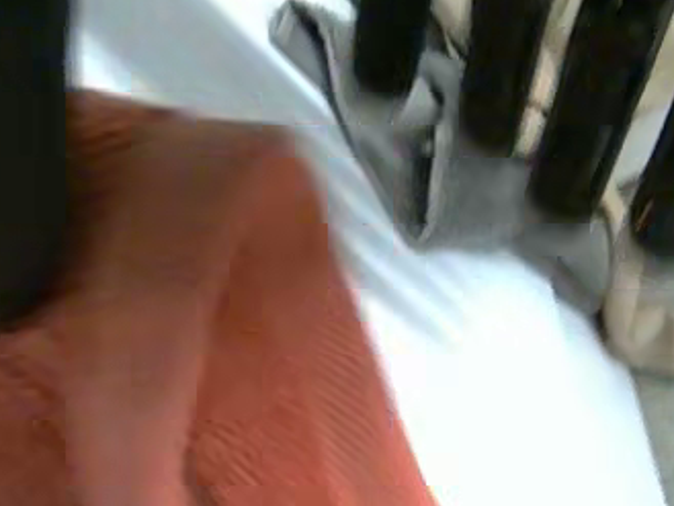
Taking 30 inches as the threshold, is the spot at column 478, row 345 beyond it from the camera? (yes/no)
no
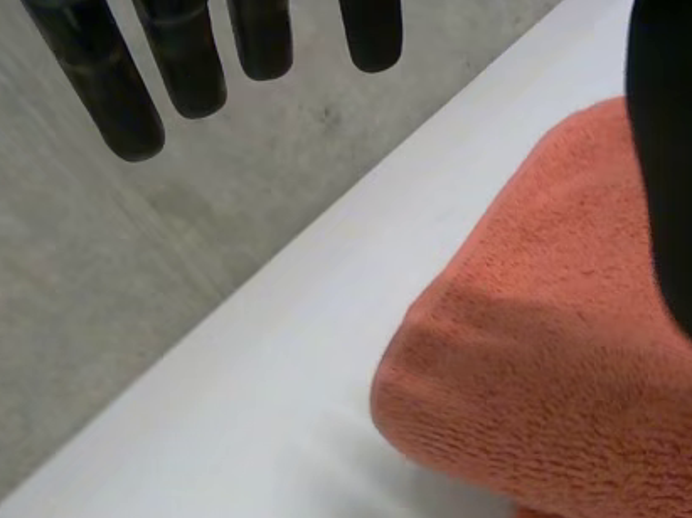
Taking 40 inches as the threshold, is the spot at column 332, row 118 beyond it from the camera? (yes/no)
no
